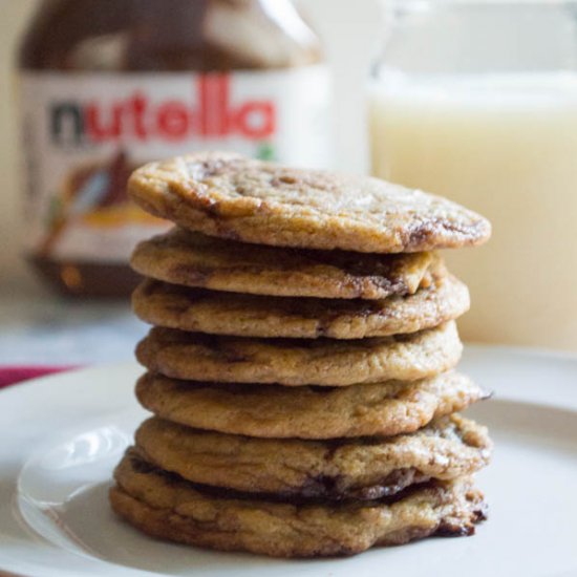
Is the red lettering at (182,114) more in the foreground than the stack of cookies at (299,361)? No
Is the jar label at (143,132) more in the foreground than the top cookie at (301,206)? No
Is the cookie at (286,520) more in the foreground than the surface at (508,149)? Yes
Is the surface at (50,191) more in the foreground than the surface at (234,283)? No
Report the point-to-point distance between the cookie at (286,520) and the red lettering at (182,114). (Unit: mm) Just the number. 260
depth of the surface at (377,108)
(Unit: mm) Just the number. 546
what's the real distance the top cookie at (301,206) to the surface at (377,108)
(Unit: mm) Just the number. 192
